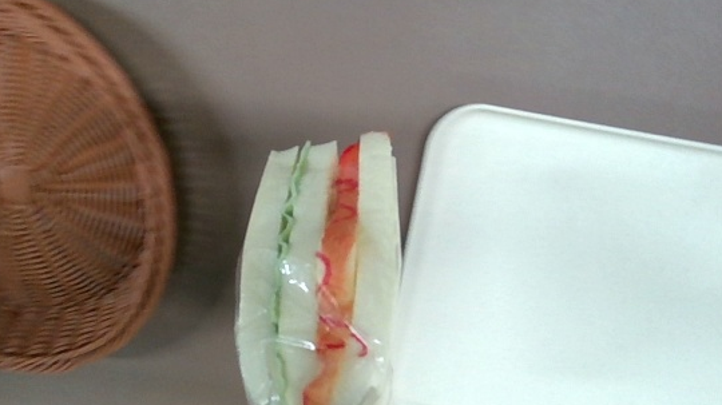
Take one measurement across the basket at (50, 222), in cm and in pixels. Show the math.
Physical span ≈ 27.2 cm
Edge pixels: (49, 4), (49, 370)
Span in the image = 370 - 4 = 366 px
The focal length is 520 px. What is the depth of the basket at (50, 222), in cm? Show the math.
Depth = focal length · physical span / span in the image = 520 · 27.2 / 366 = 38.6 cm
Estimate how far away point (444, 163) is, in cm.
36.7
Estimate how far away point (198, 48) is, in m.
0.366
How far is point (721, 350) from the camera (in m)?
0.386
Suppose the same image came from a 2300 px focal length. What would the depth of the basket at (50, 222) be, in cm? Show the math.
Depth = focal length · physical span / span in the image = 2300 · 27.2 / 366 = 170.9 cm
